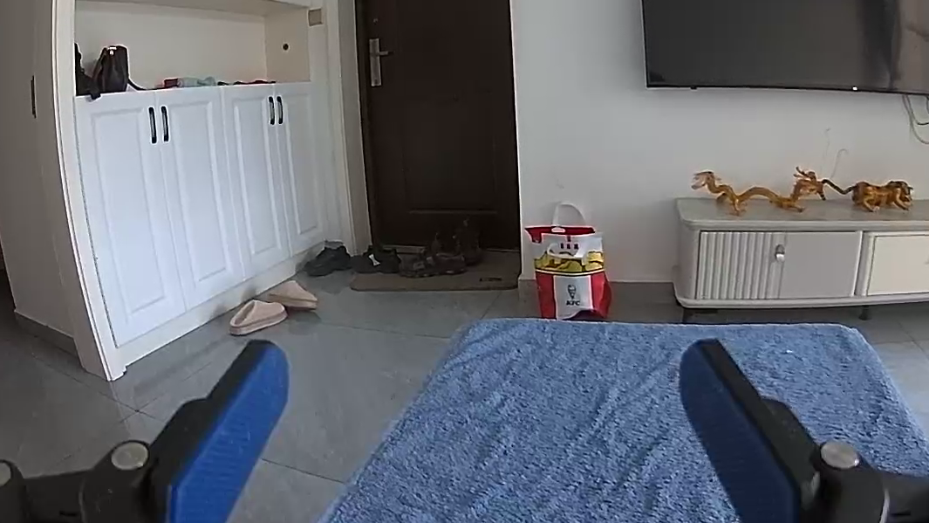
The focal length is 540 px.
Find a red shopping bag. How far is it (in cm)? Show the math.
Location: (571, 281)
Endpoints: (535, 268), (604, 257)
Size in the image = √((604 − 535)² + (268 − 257)²) = 70 px
Real size ≈ 24.6 cm
Depth = focal length × real size ÷ size in the image = 540 × 24.6 ÷ 70 = 189.8 cm
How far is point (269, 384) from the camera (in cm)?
10.7
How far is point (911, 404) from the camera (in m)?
1.03
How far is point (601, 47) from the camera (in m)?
1.84
